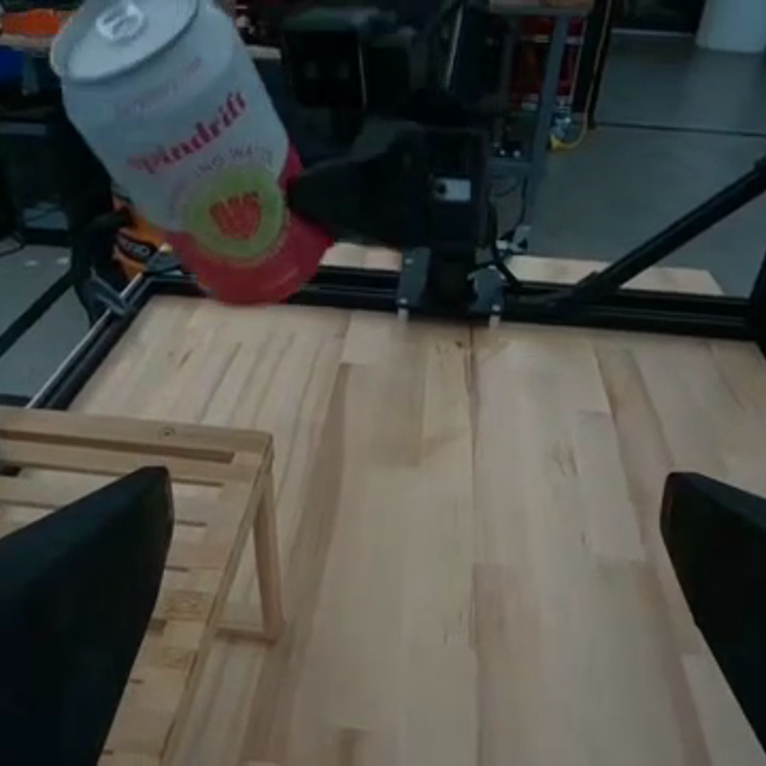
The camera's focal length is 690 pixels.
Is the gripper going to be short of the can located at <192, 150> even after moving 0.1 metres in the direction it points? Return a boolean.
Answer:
true
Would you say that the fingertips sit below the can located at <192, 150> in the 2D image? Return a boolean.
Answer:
true
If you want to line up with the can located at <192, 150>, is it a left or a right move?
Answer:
left
